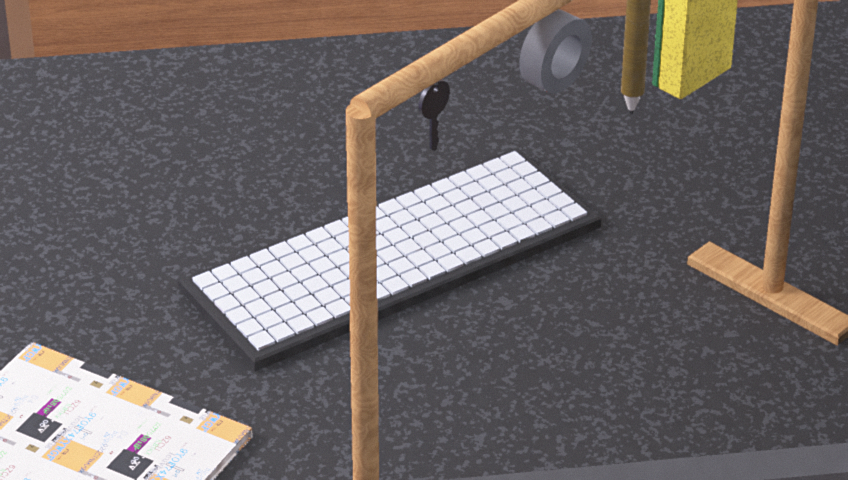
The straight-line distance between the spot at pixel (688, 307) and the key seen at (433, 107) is 0.6 metres.
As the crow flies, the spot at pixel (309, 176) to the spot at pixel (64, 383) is 0.4 metres.
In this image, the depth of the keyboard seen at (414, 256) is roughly 2.1 metres.
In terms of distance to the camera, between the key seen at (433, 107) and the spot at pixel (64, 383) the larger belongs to the spot at pixel (64, 383).
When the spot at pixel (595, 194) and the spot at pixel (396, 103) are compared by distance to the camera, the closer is the spot at pixel (396, 103).
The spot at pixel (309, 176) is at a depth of 2.2 metres.
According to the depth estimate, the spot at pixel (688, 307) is 2.1 metres from the camera.
